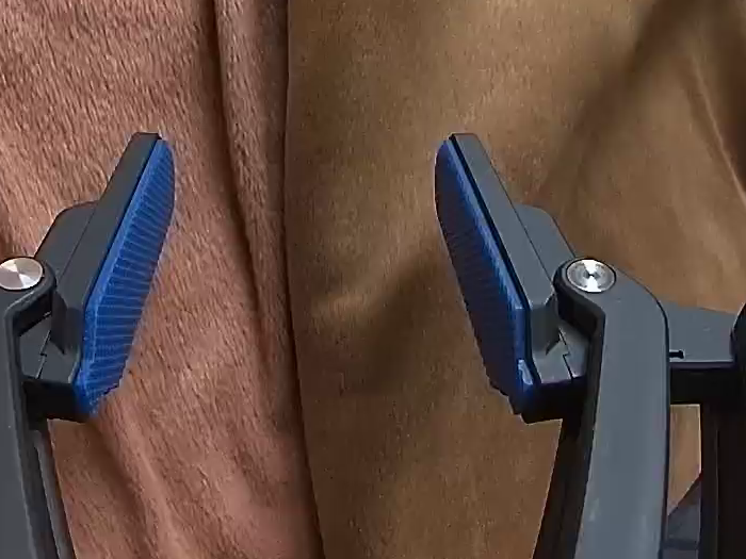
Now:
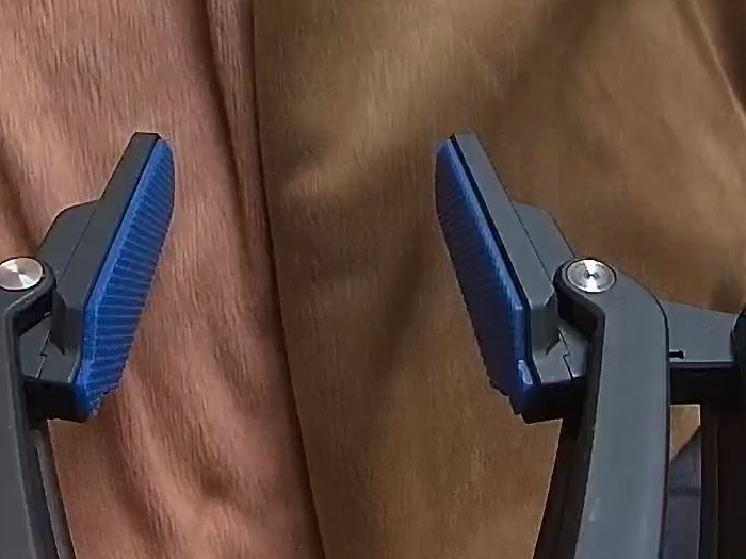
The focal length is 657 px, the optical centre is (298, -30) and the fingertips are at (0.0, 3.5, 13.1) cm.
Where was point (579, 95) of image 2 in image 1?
[591, 199]
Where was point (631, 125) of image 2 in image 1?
[639, 219]
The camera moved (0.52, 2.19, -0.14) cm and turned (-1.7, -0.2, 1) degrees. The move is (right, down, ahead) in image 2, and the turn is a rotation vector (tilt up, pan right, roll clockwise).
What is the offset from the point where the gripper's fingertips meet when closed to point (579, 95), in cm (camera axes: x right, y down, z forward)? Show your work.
In image 1: (591, 199)
Lens distortion: too large to triangulate
Depth ≈ 16.7 cm
Right of the camera ≈ 7.7 cm
Down from the camera ≈ 3.4 cm
Offset = (right, down, depth) - fingertips = (7.7, 3.4, 16.7) - (0.0, 3.5, 13.1) = (7.7, -0.1, 3.6) cm
Between the fingers? no
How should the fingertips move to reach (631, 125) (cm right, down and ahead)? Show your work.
In image 1: (639, 219)
Lens distortion: too large to triangulate
Depth ≈ 17.2 cm
Right of the camera ≈ 9.8 cm
Down from the camera ≈ 4.6 cm
Offset = (right, down, depth) - fingertips = (9.8, 4.6, 17.2) - (0.0, 3.5, 13.1) = (9.8, 1.1, 4.1) cm
Between the fingers? no
